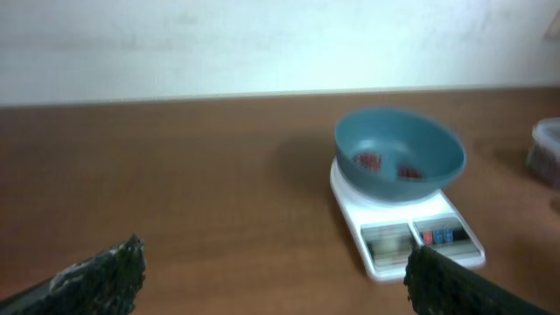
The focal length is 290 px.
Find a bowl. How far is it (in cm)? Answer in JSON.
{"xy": [415, 150], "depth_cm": 44.1}
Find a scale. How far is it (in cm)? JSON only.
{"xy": [394, 227], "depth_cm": 36.7}
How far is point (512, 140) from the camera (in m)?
0.59
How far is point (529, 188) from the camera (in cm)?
47.2
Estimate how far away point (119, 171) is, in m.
0.46
